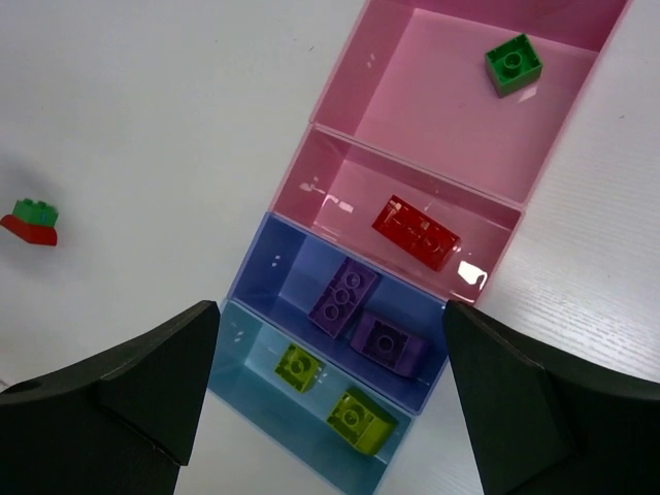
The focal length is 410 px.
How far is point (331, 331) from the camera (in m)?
0.34
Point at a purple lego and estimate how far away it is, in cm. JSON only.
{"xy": [354, 281], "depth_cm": 34.2}
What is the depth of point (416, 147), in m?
0.35
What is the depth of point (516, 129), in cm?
32.1
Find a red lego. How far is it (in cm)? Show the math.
Location: (414, 231)
Endpoints: (381, 210), (448, 255)
Span in the image = sqrt((448 - 381)^2 + (255 - 210)^2) = 81 px
True span: about 6.5 cm
Depth = focal length * true span / span in the image = 410 * 6.5 / 81 = 32.9 cm
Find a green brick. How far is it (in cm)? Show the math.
Location: (299, 368)
Endpoints: (281, 357), (315, 380)
Span in the image = sqrt((315 - 281)^2 + (380 - 357)^2) = 41 px
True span: about 3.6 cm
Depth = focal length * true span / span in the image = 410 * 3.6 / 41 = 36.0 cm
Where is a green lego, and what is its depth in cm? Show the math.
Location: (514, 66)
Endpoints: (503, 44), (524, 86)
Span in the image = sqrt((524 - 503)^2 + (86 - 44)^2) = 47 px
True span: about 3.6 cm
Depth = focal length * true span / span in the image = 410 * 3.6 / 47 = 31.4 cm
